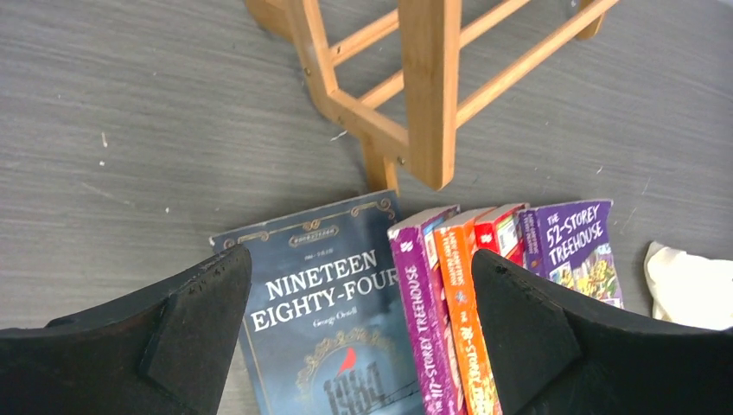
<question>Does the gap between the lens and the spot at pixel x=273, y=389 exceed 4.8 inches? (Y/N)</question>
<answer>Y</answer>
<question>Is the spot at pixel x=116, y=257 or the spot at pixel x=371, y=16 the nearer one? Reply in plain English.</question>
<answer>Looks like the spot at pixel x=116, y=257.</answer>
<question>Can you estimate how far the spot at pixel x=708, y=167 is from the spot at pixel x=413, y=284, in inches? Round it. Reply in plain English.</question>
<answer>About 23 inches apart.</answer>
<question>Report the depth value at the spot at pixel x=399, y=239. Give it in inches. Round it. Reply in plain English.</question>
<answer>Looks like 10 inches.</answer>
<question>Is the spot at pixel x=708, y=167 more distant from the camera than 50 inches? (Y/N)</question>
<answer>N</answer>
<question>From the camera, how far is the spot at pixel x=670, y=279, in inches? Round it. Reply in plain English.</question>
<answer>Depth: 19 inches.</answer>
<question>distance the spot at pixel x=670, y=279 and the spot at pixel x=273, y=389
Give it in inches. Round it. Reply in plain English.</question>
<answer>Close to 20 inches.</answer>
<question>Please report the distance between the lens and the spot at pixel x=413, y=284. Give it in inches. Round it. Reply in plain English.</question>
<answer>The depth is 10 inches.</answer>
